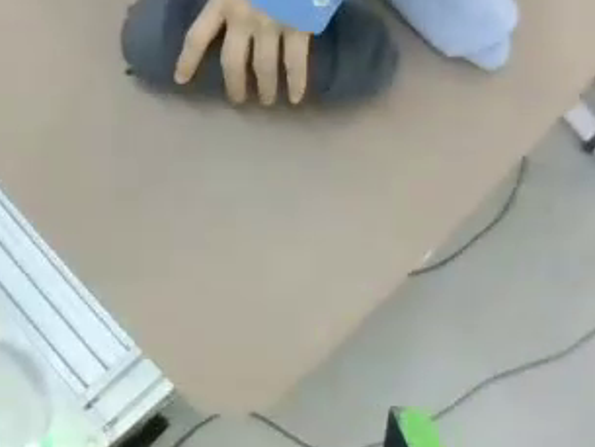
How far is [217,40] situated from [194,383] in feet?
0.891

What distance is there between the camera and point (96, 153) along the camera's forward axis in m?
0.575

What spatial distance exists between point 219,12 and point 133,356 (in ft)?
1.228

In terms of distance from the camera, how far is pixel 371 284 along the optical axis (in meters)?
0.568

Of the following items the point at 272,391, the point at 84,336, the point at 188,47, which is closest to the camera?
the point at 188,47

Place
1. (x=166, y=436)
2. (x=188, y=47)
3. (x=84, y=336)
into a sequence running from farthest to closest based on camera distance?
1. (x=166, y=436)
2. (x=84, y=336)
3. (x=188, y=47)

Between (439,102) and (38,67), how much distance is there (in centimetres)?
34.8

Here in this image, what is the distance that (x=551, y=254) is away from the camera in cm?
147.4

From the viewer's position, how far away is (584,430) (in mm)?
1438

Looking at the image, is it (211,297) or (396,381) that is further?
(396,381)

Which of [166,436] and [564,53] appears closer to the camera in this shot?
[564,53]

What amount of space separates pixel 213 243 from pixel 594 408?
3.949ft

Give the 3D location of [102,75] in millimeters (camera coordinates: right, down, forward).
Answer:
(-165, -128, 582)

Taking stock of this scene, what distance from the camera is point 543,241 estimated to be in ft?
4.843

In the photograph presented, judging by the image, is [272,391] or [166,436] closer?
[272,391]

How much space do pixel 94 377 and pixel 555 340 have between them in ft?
3.558

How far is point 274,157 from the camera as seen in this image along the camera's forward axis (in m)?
0.577

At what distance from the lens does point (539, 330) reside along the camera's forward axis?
1.459m

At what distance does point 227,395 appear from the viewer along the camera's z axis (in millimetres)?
557

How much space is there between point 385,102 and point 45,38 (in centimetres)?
30.1

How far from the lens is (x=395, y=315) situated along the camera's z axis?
1.457m

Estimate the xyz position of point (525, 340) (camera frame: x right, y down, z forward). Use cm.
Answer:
(49.4, 24.5, 145.6)

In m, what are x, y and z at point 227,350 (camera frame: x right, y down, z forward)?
(-0.055, 0.102, 0.561)
